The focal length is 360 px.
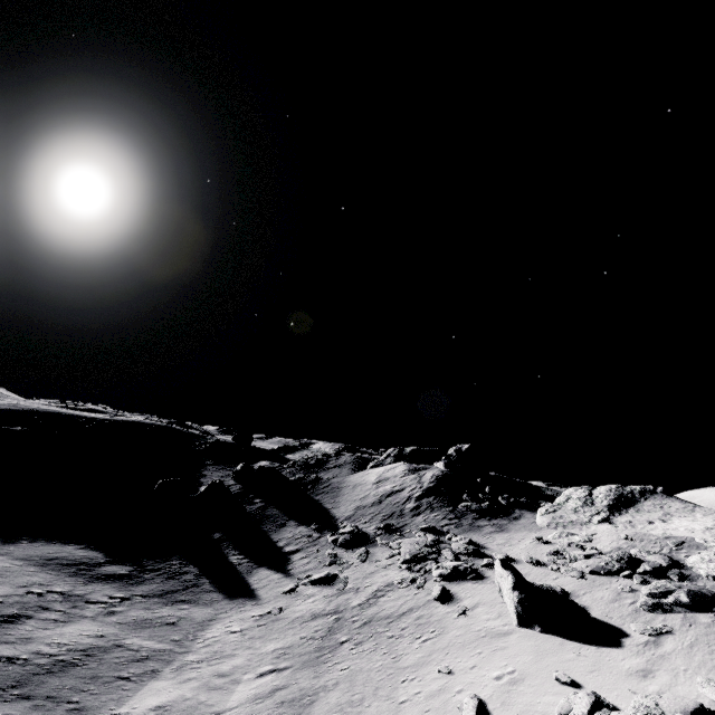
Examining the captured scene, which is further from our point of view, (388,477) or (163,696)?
(388,477)

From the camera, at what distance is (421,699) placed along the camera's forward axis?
41.5ft

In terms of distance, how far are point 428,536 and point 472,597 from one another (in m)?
7.68

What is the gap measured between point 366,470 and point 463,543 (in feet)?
61.3

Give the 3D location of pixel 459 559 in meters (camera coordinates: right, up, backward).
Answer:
(6.47, -12.76, -22.62)

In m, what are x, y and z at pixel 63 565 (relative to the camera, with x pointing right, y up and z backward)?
(-18.95, -13.41, -23.02)

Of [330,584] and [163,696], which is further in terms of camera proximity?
[330,584]

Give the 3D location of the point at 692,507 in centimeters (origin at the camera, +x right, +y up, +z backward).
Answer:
(2242, -1007, -2395)

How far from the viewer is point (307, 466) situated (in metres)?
45.5

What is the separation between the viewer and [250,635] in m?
18.3

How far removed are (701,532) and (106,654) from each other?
30.8m

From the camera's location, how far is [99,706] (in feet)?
42.4

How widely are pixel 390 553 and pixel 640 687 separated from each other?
1587 cm

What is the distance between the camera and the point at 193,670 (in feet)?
50.8

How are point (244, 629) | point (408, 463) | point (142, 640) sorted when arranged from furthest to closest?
1. point (408, 463)
2. point (244, 629)
3. point (142, 640)

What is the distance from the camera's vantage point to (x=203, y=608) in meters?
20.8

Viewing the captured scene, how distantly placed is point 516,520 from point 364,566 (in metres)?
12.6

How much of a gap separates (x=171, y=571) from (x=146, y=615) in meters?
5.26

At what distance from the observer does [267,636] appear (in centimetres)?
1823

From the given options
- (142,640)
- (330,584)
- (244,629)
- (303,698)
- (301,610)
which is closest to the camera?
(303,698)

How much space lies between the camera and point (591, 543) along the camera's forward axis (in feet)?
70.8

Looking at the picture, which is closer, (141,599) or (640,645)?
(640,645)

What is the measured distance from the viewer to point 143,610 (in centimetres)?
1958
